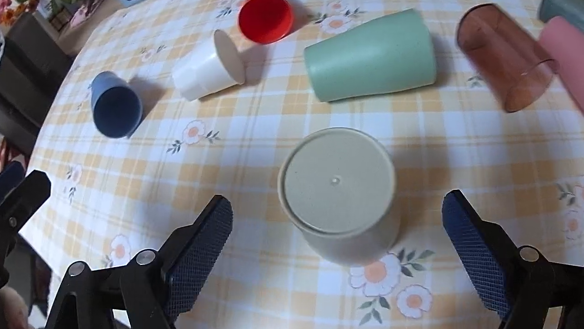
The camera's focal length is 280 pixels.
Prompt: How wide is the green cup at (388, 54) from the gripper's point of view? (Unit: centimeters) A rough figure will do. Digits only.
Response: 6

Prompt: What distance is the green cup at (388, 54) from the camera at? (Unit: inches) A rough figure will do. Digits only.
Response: 9

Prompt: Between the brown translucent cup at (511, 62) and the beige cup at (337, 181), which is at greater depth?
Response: brown translucent cup

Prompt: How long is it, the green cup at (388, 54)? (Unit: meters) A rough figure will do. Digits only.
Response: 0.10

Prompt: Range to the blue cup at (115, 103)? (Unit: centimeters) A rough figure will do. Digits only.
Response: 30

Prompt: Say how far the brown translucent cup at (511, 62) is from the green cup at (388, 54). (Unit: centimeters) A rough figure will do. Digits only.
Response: 11

